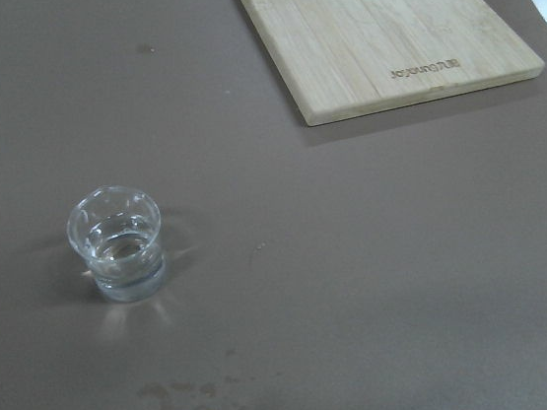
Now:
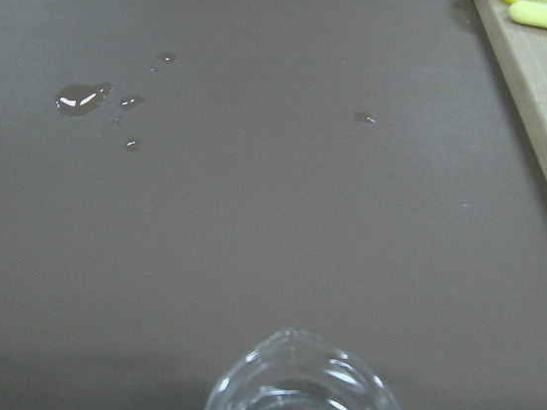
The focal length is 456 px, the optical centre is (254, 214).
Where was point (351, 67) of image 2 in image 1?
[127, 14]
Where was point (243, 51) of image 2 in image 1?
[37, 19]
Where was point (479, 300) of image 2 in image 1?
[241, 145]
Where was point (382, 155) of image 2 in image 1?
[164, 73]
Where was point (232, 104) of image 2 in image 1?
[40, 63]
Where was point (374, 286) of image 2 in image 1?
[175, 156]
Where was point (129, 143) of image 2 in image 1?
out of view
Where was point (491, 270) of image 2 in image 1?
[246, 127]
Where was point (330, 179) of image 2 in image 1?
[131, 98]
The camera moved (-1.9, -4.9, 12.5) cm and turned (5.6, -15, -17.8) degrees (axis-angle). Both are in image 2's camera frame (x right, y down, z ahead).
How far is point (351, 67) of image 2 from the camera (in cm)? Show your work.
Same point in image 1: (127, 14)
Lens distortion: small
Corrected for the turn = (127, 14) rotated by (-5.6, 15, 17.8) degrees = (306, 59)
Disparity in x = 306 − 351 = -45 px
Pixels from centre = 306 − 254 = 52 px
Depth = (focal length × move right − pixels from centre × move ahead) ÷ disparity = (456 × (-1.9) − 52 × 12.5) ÷ (-45) = (-866.4 − 650) ÷ (-45) = -1516.4 ÷ (-45) = 33.7 cm
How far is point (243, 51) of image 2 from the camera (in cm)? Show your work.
Same point in image 1: (37, 19)
Lens distortion: small
Corrected for the turn = (37, 19) rotated by (-5.6, 15, 17.8) degrees = (228, 47)
Disparity in x = 228 − 243 = -15 px
Pixels from centre = 228 − 254 = -26 px
Depth = (focal length × move right − pixels from centre × move ahead) ÷ disparity = (456 × (-1.9) − (-26) × 12.5) ÷ (-15) = (-866.4 − (-325)) ÷ (-15) = -541.4 ÷ (-15) = 36.1 cm
